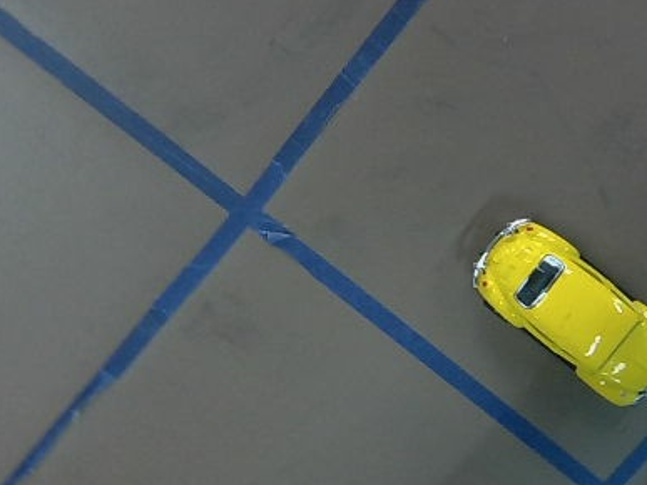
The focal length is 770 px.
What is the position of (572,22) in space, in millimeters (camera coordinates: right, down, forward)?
(116, -102, 353)

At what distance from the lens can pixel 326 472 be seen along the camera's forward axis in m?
0.390

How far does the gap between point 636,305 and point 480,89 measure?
127 mm

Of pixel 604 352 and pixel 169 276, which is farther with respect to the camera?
pixel 169 276

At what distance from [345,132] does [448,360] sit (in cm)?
12.3

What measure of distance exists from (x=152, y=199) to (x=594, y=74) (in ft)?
0.703

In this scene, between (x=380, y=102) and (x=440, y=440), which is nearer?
(x=380, y=102)

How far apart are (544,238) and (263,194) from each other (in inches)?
5.23

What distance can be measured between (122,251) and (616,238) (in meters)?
0.238

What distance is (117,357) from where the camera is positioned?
38.0 cm

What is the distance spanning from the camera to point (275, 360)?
38.0 cm

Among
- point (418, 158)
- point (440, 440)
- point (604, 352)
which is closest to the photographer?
point (604, 352)

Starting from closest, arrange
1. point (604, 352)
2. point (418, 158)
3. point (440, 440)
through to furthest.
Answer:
point (604, 352) < point (418, 158) < point (440, 440)

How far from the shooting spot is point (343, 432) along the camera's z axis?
386mm

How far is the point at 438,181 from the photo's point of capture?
366mm

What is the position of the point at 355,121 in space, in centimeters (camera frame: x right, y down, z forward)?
(1.5, -5.6, 36.1)

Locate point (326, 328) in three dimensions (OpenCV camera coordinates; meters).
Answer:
(0.002, 0.042, 0.378)

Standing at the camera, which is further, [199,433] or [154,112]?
[199,433]

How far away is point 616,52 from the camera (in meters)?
0.355

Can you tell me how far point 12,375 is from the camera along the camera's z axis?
381 millimetres

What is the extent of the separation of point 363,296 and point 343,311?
0.48 inches

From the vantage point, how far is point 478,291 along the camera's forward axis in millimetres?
375

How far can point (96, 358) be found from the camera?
14.95 inches
